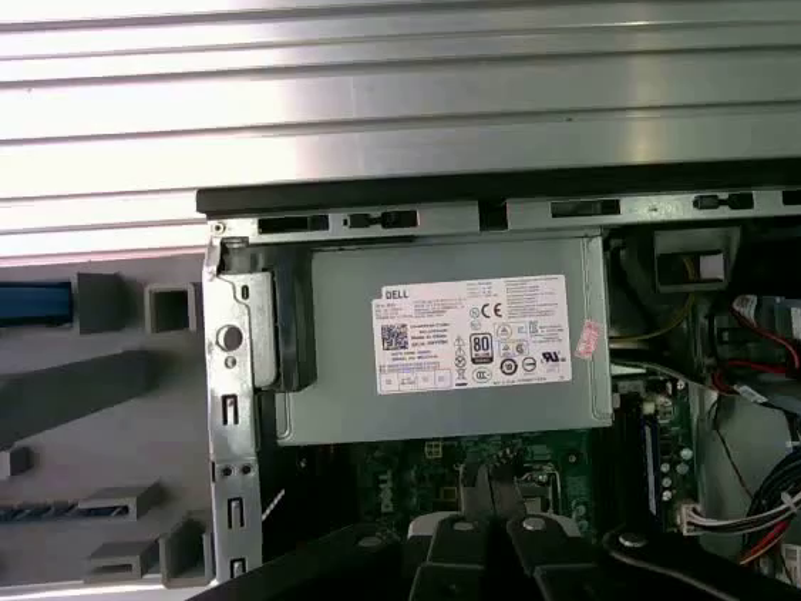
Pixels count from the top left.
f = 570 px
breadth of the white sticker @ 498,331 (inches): 1.7
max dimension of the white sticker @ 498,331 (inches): 3.0
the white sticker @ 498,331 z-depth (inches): 8.8
